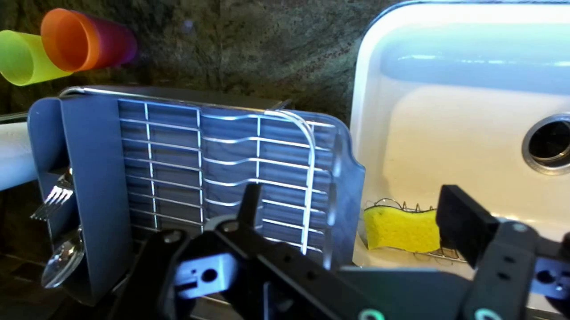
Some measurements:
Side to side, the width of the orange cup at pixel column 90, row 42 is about 0.074 meters.
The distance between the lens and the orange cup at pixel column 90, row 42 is 0.411 meters.
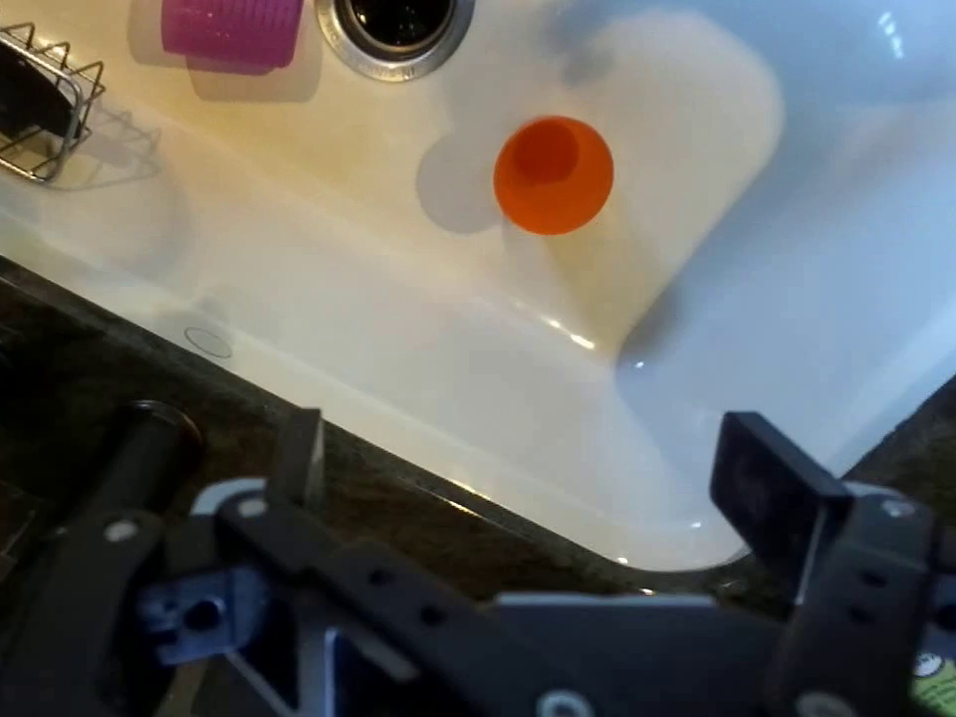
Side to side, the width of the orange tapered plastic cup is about 0.082 meters.
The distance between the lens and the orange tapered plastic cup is 0.503 meters.
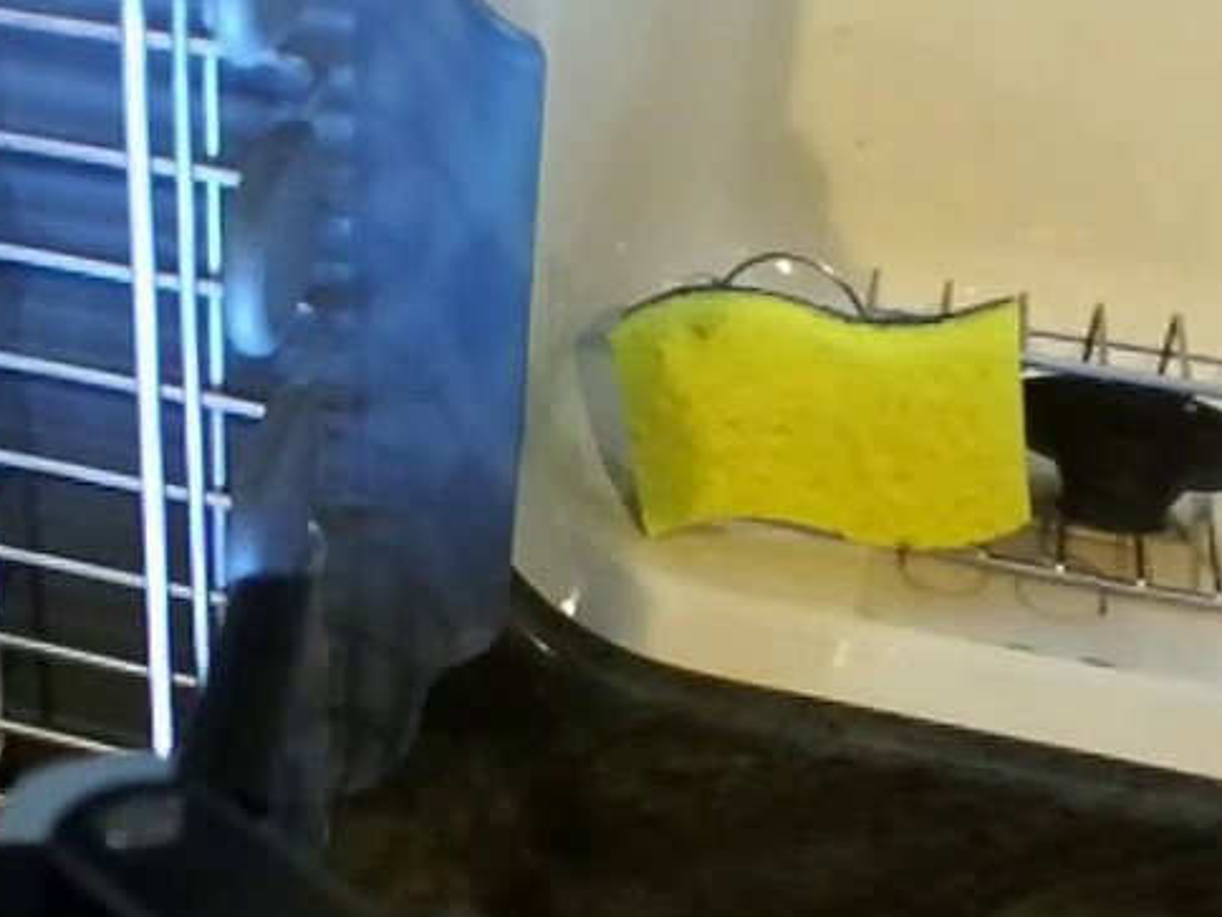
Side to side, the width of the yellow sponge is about 0.067 meters.
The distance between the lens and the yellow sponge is 0.534 meters.
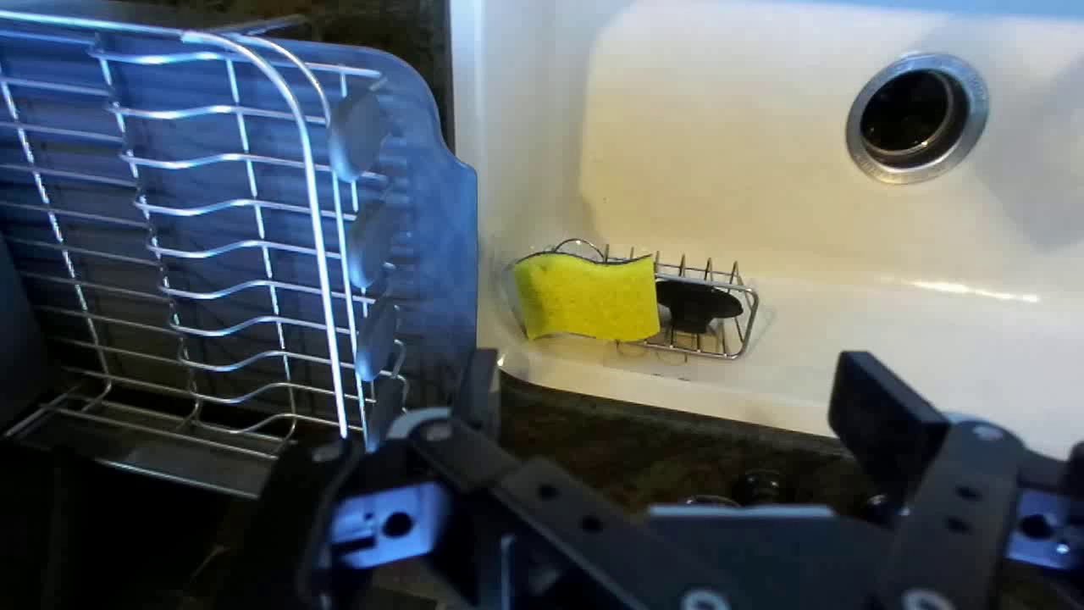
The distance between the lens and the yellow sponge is 0.510 meters.
